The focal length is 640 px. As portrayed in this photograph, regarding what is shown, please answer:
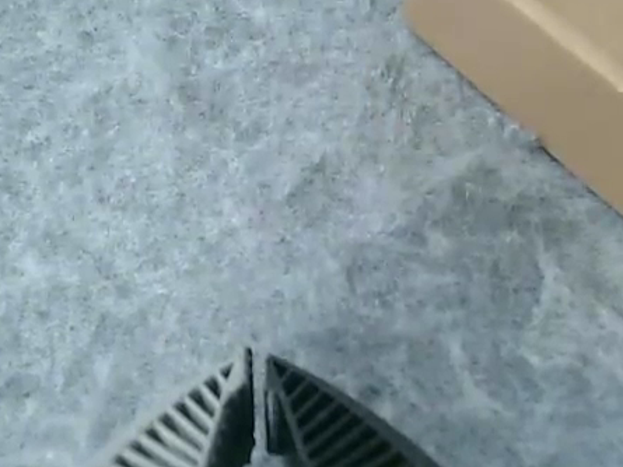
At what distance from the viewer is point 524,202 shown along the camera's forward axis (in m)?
0.178

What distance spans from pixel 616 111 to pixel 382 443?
0.100 metres

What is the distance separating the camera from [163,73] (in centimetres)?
20.1

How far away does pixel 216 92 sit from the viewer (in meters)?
0.197

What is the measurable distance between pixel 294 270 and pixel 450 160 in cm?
5.5

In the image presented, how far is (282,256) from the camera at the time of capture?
17.8 centimetres

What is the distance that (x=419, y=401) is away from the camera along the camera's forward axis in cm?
16.3

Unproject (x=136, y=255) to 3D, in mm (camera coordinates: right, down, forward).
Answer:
(-50, 6, 182)

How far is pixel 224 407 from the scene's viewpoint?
0.107 m

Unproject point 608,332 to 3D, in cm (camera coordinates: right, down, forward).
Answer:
(7.7, 2.6, 16.6)

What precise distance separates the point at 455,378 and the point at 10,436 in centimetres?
12.0

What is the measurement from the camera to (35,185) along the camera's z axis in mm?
192

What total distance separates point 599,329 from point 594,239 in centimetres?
2.4

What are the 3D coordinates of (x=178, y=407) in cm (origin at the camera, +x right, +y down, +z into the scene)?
(-2.3, 3.0, 10.9)

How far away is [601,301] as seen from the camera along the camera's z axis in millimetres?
168

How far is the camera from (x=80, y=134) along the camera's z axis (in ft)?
0.644

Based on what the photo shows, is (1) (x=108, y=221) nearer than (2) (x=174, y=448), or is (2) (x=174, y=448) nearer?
(2) (x=174, y=448)

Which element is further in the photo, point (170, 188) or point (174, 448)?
point (170, 188)

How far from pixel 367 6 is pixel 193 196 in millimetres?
81

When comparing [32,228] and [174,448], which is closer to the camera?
[174,448]
